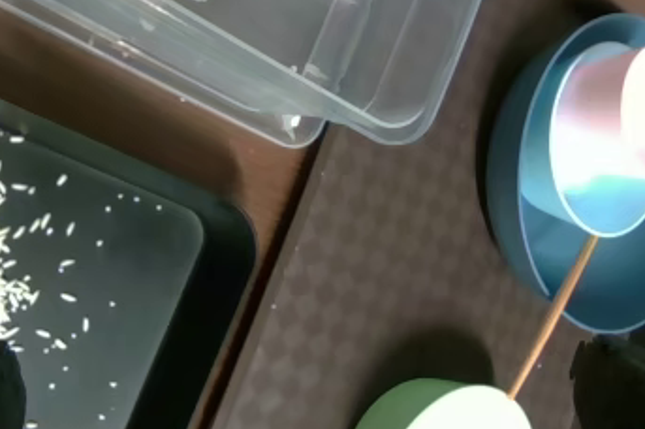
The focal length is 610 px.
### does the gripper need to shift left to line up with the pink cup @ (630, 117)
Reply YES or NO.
NO

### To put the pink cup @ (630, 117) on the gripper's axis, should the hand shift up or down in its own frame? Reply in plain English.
In the tool frame, the vertical direction toward the pink cup @ (630, 117) is down.

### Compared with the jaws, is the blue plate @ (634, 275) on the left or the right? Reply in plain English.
Horizontally, the blue plate @ (634, 275) is offset from the gripper to the right.

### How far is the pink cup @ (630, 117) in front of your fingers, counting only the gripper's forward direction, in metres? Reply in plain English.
The along-axis distance from the fingertips to the pink cup @ (630, 117) works out to 0.224 m.

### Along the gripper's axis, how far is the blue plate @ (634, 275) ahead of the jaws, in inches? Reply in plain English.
The forward distance from the fingertips along the approach axis to the blue plate @ (634, 275) is 10.8 in.

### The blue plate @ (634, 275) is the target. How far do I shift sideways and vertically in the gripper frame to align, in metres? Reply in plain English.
To line the gripper up with the blue plate @ (634, 275) in its own frame, it should move 0.239 m to the right and 0.192 m down.

